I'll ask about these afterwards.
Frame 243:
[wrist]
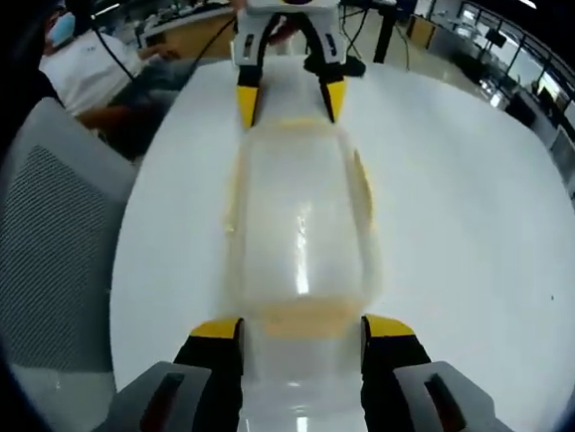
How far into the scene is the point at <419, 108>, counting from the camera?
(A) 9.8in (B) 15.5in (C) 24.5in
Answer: (A) 9.8in
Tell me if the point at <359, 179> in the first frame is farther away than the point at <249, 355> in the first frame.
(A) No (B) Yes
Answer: (B) Yes
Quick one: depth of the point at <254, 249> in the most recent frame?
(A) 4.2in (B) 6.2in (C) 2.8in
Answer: (B) 6.2in
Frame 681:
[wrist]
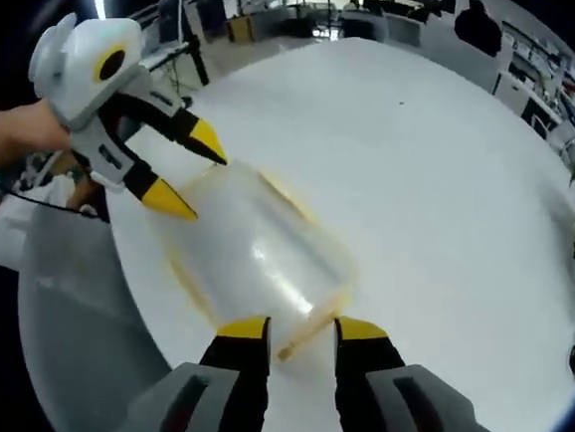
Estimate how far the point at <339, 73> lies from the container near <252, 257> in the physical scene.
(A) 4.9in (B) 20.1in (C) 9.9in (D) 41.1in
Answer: (B) 20.1in
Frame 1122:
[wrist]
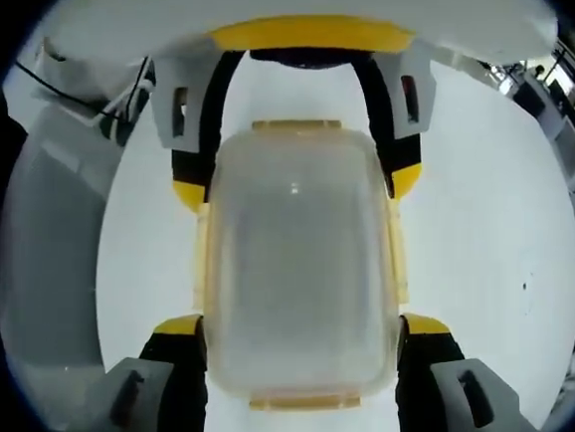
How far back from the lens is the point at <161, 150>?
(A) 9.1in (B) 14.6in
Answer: (A) 9.1in
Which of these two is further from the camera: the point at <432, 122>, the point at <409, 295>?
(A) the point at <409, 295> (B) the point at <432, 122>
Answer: (B) the point at <432, 122>
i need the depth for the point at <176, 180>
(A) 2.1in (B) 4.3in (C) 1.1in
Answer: (B) 4.3in
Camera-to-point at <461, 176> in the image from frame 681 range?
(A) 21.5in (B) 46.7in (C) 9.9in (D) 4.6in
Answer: (C) 9.9in
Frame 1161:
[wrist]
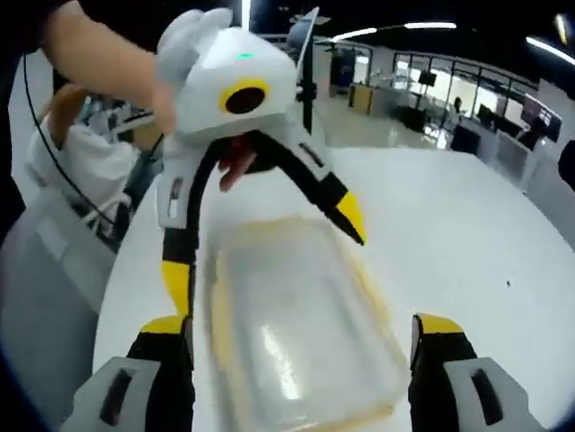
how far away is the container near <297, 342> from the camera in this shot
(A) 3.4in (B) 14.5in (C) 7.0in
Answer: (C) 7.0in
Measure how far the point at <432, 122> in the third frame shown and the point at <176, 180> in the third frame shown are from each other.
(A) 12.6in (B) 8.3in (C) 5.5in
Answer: (A) 12.6in
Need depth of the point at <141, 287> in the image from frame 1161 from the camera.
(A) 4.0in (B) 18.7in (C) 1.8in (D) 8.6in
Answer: (D) 8.6in
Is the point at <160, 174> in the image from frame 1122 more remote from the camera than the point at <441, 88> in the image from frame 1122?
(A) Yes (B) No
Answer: (B) No
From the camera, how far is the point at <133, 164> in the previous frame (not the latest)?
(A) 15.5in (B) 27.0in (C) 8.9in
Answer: (C) 8.9in
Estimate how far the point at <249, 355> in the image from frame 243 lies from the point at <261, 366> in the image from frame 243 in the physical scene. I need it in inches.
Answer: 0.5in
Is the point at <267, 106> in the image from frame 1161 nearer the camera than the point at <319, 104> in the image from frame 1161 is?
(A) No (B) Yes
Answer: (B) Yes
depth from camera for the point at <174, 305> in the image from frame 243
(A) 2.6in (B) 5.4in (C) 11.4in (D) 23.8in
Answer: (B) 5.4in
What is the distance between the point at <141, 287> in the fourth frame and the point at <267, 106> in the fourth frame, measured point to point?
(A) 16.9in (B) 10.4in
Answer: (B) 10.4in
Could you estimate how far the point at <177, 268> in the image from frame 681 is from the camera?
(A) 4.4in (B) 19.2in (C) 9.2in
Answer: (C) 9.2in
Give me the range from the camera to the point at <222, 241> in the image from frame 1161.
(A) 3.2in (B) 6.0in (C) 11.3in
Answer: (C) 11.3in
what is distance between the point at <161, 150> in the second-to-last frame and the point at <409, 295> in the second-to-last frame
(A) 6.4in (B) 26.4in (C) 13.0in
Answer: (C) 13.0in
